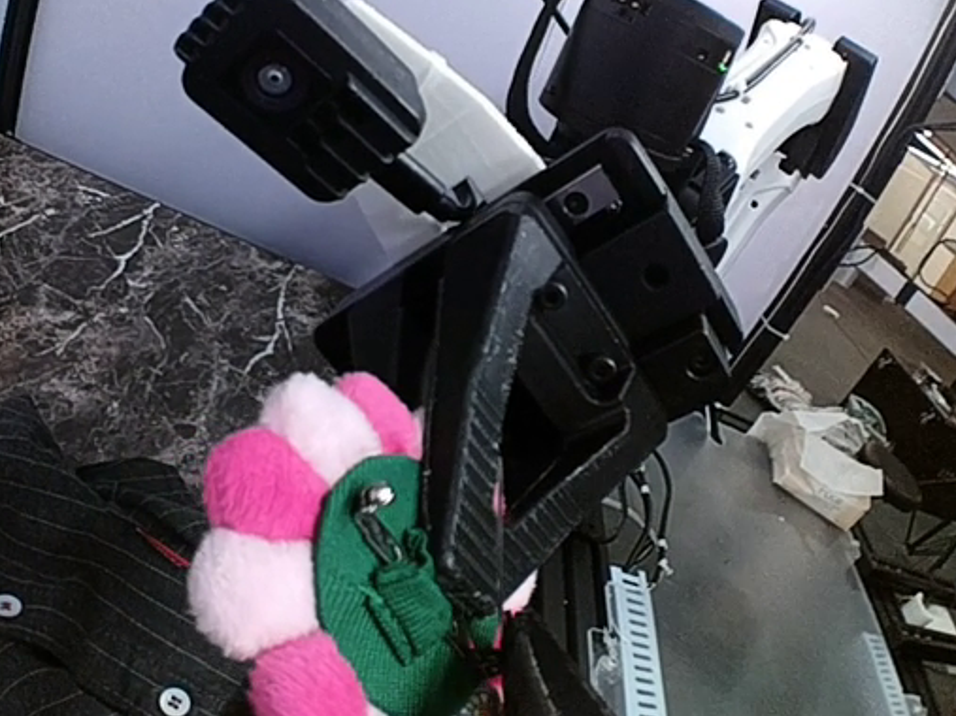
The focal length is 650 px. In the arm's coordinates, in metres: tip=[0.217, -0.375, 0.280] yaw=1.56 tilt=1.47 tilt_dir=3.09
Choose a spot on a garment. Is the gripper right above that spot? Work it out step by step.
Garment: pixel (25, 630)
Spot straight below the gripper: (399, 648)
Offset right in the image ~ -0.084 m
Offset up in the image ~ 0.042 m
Image right, in the arm's axes = (cos(yaw), sin(yaw)) = (cos(1.56), sin(1.56)) = (0.011, 1.000)
Image up, in the arm's axes = (-sin(yaw), cos(yaw)) = (-1.000, 0.011)
Move = offset right * image right + offset up * image up = -0.084 * (0.011, 1.000) + 0.042 * (-1.000, 0.011) = (-0.043, -0.084) m
Target = tip + move = (0.217, -0.375) + (-0.043, -0.084) = (0.174, -0.459) m
Distance to move = sqrt((-0.043)**2 + (-0.084)**2) = 0.094 m
Lined up (within 0.02 m)? 0.094 >= 0.02, so no
